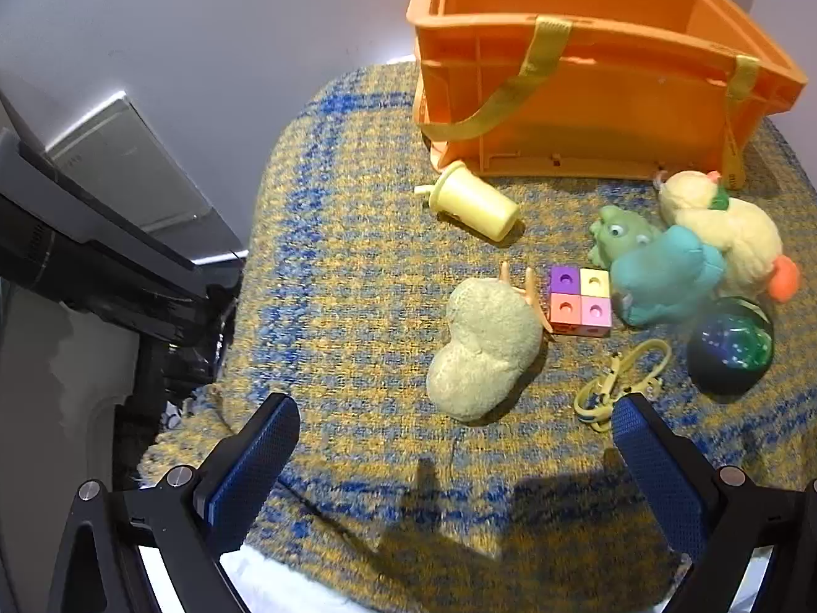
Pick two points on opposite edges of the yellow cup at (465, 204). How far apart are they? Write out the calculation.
Real span: about 3.2 cm
Edge pixels: (454, 220), (483, 181)
Span in pixels = sqrt((483 - 454)^2 + (220 - 181)^2) = 49 px
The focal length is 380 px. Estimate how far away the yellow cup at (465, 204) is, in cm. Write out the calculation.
Depth = focal length * real span / span in pixels = 380 * 3.2 / 49 = 24.8 cm
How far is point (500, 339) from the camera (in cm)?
19.6
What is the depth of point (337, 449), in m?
0.21
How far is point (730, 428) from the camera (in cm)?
18.9
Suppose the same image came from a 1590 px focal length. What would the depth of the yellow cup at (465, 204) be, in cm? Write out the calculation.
Depth = focal length * real span / span in pixels = 1590 * 3.2 / 49 = 103.8 cm
